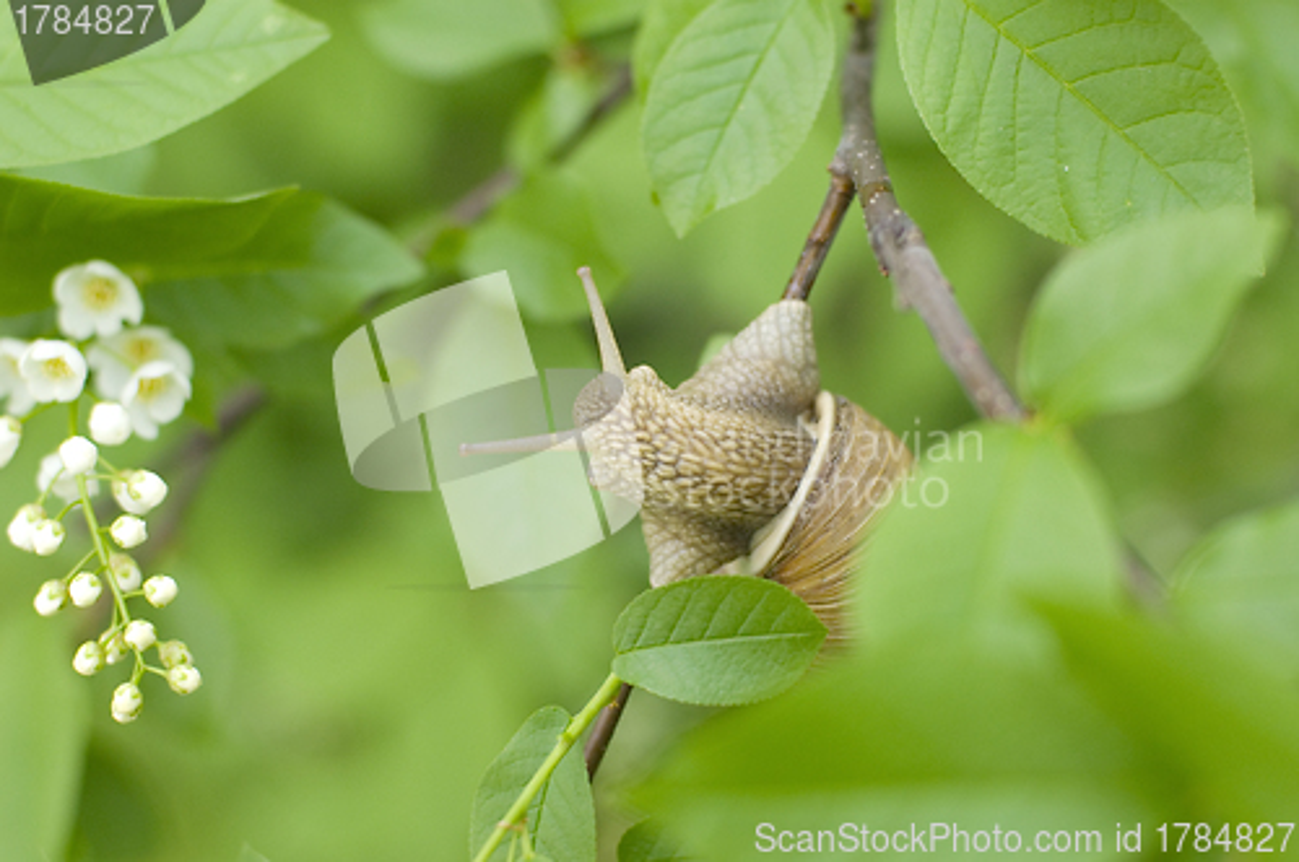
What depth would a depth sensor at the camera report for the thin twig at x=905, y=237 (inches)? Format: JSON
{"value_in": 6.2}
